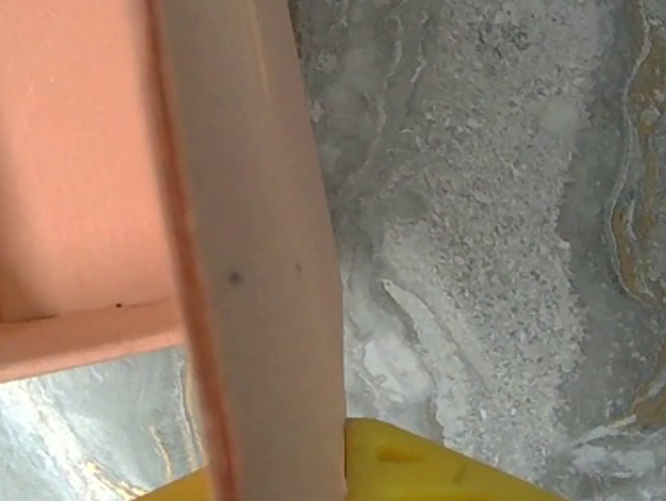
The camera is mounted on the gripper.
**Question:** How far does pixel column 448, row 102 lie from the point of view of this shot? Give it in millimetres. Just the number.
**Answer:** 210

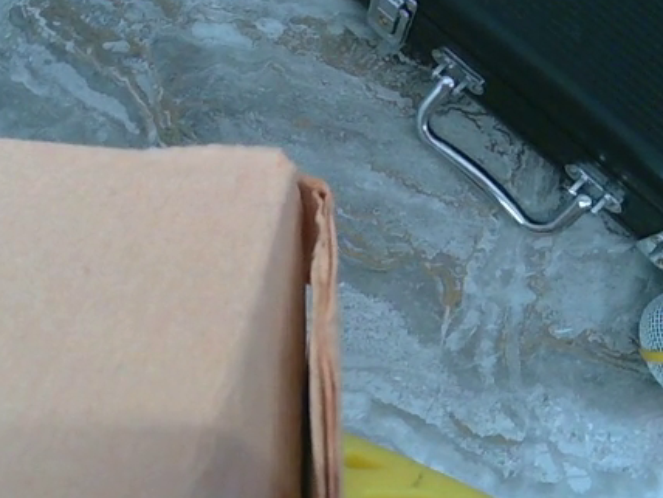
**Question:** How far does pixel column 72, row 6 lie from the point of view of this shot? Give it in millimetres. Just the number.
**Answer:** 359

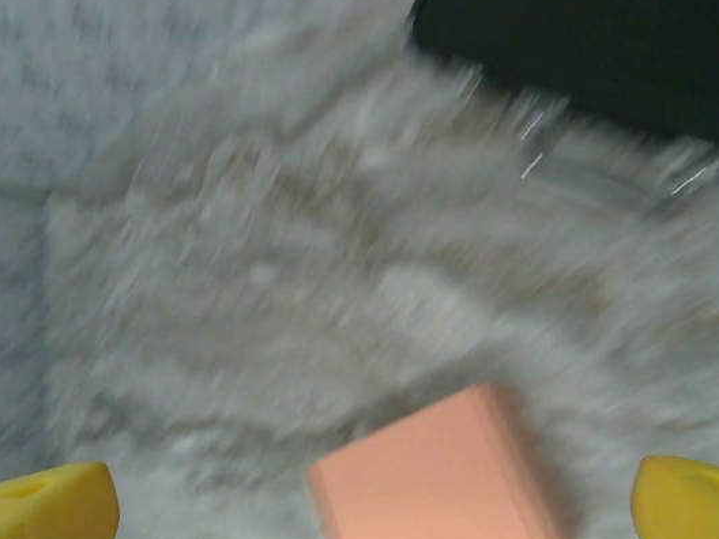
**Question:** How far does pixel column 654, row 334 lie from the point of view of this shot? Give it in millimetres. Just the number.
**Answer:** 294

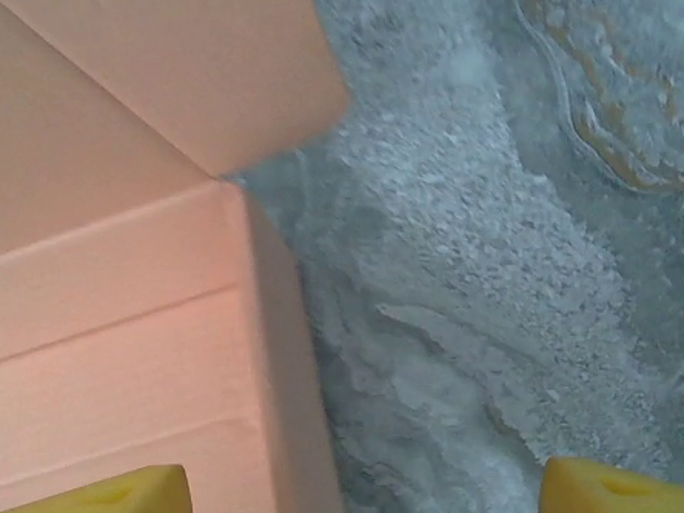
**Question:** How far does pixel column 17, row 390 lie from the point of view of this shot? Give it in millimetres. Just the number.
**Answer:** 166

